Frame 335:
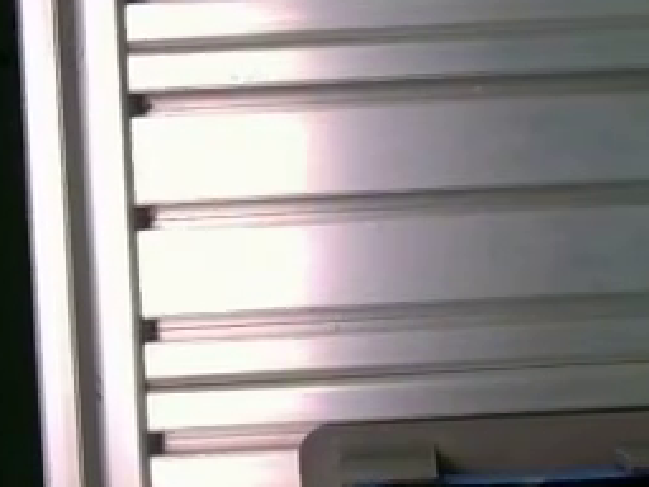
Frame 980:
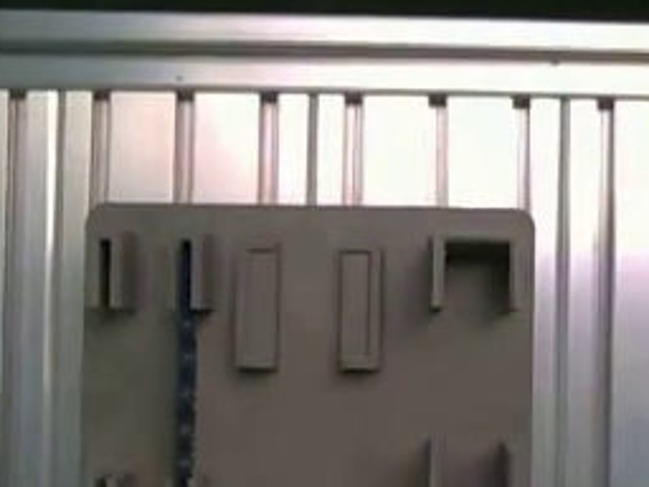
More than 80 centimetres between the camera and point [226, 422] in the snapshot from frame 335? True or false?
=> False.
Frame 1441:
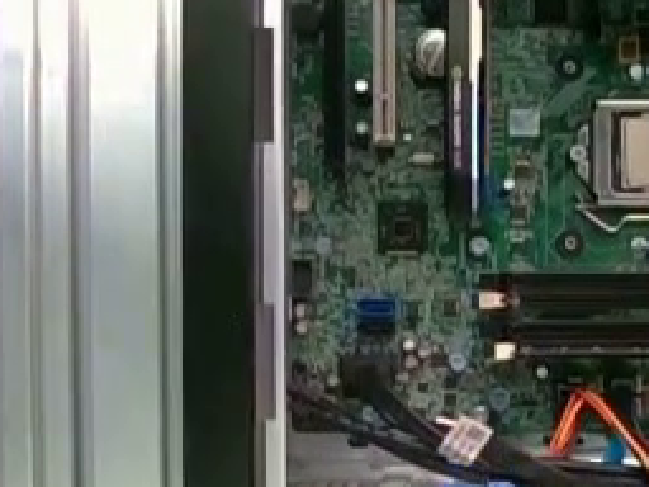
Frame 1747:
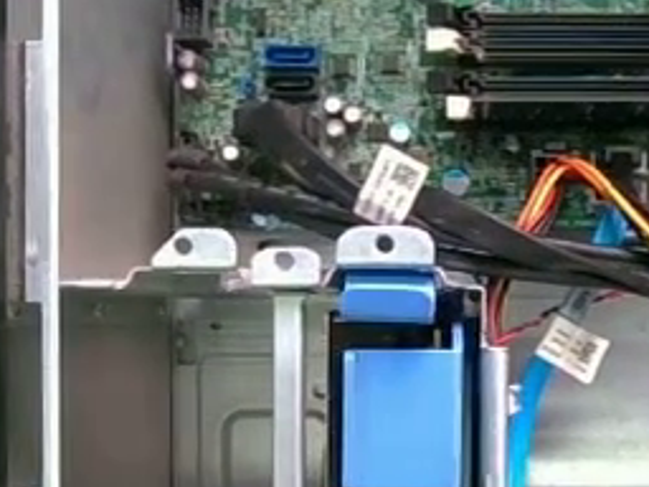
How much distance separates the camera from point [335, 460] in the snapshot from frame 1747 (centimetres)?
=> Approximately 18.2 centimetres.
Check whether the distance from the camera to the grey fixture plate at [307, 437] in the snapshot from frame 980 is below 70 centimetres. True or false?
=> True.
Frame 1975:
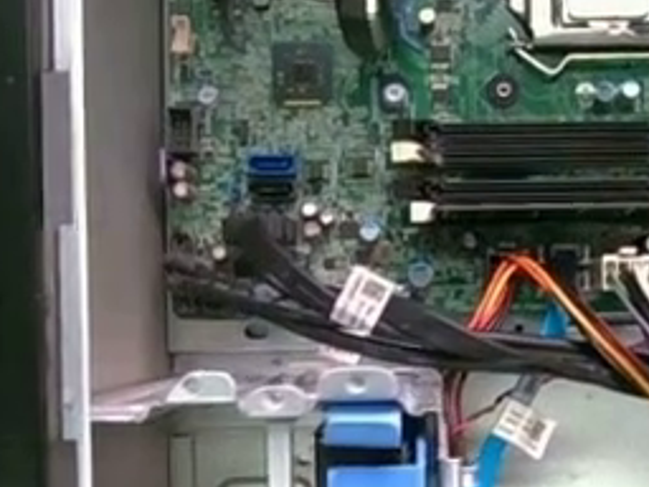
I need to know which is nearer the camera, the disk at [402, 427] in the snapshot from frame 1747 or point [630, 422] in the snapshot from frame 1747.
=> The disk at [402, 427] in the snapshot from frame 1747.
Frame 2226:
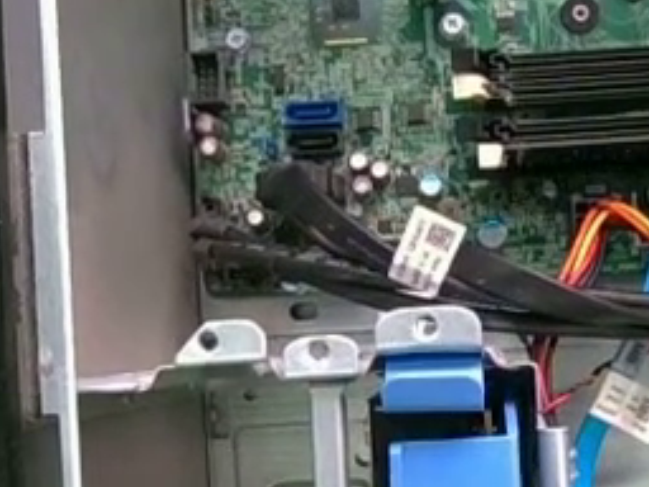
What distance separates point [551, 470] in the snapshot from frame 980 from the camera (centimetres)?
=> Approximately 45.6 centimetres.
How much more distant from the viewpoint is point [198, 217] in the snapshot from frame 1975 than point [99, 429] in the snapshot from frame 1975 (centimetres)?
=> Approximately 6.9 centimetres.
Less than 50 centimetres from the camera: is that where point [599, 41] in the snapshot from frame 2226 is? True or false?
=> True.
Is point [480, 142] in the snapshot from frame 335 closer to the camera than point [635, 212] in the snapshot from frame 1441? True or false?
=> True.
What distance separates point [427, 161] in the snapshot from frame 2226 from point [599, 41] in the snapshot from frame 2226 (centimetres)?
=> Approximately 6.3 centimetres.
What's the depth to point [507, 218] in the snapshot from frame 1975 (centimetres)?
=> Approximately 34.9 centimetres.
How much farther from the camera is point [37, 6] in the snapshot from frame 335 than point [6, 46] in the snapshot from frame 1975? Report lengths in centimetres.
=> 15.8 centimetres.
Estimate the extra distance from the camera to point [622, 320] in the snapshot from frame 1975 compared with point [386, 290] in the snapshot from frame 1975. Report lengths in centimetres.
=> Approximately 5.5 centimetres.
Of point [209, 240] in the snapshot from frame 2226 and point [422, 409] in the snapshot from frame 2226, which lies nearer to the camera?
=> Point [422, 409] in the snapshot from frame 2226.
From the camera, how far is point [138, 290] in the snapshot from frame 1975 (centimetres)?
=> Approximately 33.5 centimetres.
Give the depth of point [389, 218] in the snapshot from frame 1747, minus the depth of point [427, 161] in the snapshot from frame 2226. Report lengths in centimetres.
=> -5.2 centimetres.
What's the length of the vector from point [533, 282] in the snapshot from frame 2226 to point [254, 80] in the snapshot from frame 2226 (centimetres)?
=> Approximately 12.4 centimetres.
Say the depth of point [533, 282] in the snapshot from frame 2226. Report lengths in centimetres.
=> Approximately 23.4 centimetres.
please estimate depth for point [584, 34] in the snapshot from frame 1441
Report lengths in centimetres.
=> Approximately 42.3 centimetres.
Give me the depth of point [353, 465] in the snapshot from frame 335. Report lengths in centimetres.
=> Approximately 32.7 centimetres.
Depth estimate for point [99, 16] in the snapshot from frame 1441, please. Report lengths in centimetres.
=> Approximately 46.6 centimetres.
